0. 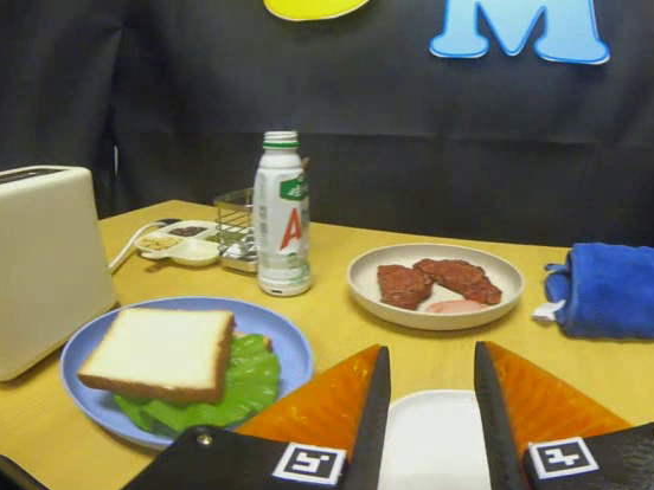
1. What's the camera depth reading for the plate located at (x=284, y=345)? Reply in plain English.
12.6 inches from the camera.
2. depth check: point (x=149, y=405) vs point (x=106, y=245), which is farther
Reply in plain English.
point (x=106, y=245)
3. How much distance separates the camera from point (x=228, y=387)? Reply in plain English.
Depth: 9.0 inches.
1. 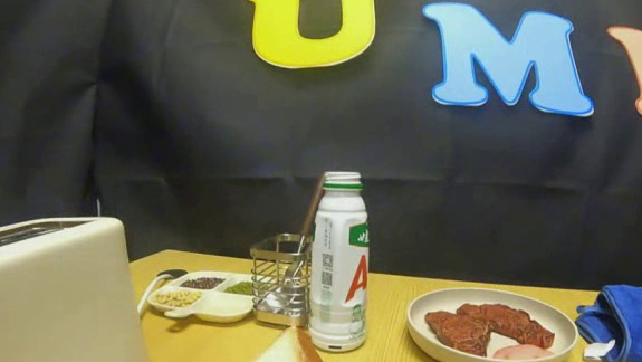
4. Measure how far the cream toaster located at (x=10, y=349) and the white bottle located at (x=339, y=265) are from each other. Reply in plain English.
roughly 11.7 inches
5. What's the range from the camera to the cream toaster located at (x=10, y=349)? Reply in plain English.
4.3 inches from the camera.
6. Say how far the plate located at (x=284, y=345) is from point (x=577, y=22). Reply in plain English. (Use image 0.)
I'd say 29.7 inches.
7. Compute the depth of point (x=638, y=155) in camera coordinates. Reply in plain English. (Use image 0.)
Point (x=638, y=155) sits about 20.0 inches away.
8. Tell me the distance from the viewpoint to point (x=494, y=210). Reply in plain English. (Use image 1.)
It's roughly 25.0 inches from the lens.
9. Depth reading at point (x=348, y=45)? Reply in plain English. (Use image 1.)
Estimated at 28.3 inches.
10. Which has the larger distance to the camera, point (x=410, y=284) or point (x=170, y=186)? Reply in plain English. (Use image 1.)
Point (x=170, y=186) is further.
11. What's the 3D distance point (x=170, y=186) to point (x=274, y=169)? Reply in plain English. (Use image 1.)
It comes to 10.2 inches.
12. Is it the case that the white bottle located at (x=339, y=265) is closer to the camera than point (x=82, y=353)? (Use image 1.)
No.
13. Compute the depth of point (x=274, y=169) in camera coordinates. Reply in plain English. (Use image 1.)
The camera is 28.9 inches from point (x=274, y=169).
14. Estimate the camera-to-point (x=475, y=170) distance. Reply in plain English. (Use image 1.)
Depth: 25.5 inches.
